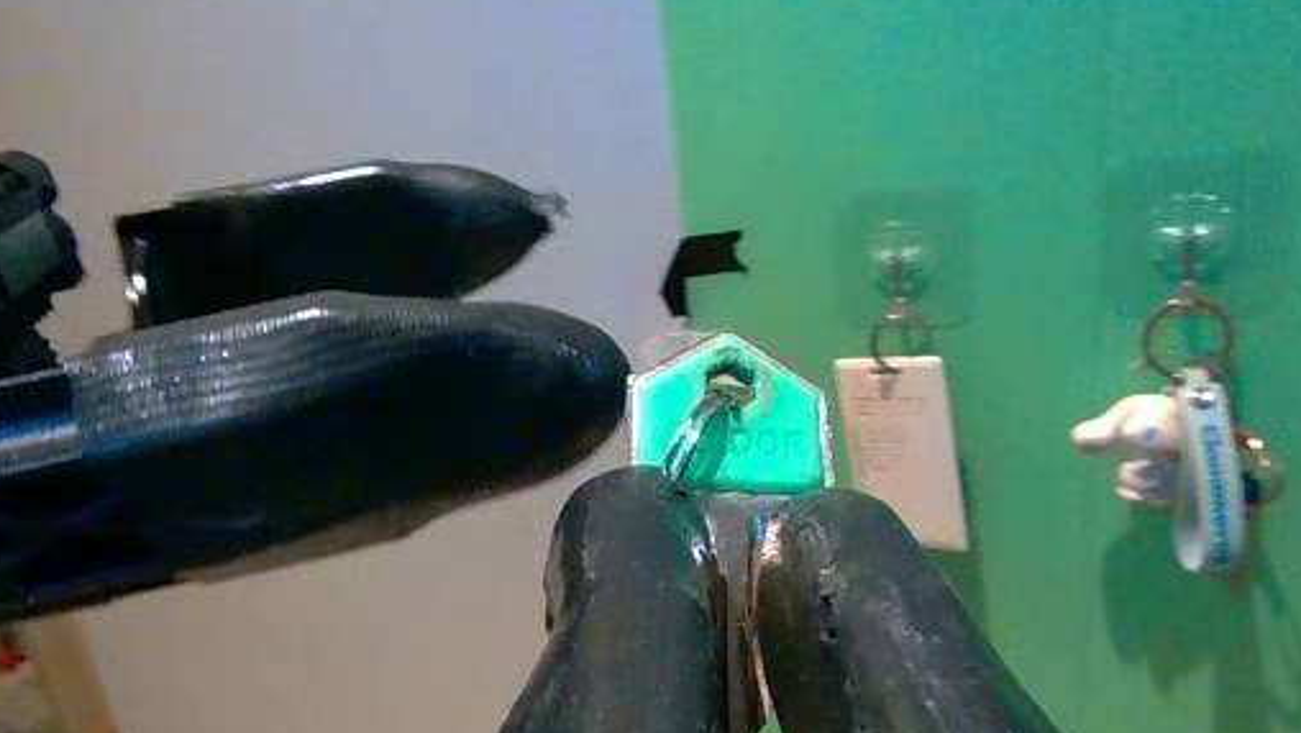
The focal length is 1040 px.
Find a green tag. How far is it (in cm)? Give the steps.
Position in the image: (720, 408)
Endpoints: (631, 413), (825, 413)
Apparent size = 825 - 631 = 194 px
Actual size: about 2.2 cm
Depth = focal length * actual size / apparent size = 1040 * 2.2 / 194 = 11.8 cm
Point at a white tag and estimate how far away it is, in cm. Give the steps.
Position in the image: (897, 413)
Endpoints: (852, 461), (954, 447)
Apparent size = sqrt((954 - 852)^2 + (461 - 447)^2) = 103 px
Actual size: about 3.8 cm
Depth = focal length * actual size / apparent size = 1040 * 3.8 / 103 = 38.4 cm
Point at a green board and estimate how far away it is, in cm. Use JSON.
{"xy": [994, 42], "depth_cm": 31.9}
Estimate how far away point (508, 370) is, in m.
0.11
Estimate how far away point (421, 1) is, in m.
0.43
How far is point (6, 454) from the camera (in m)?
0.10
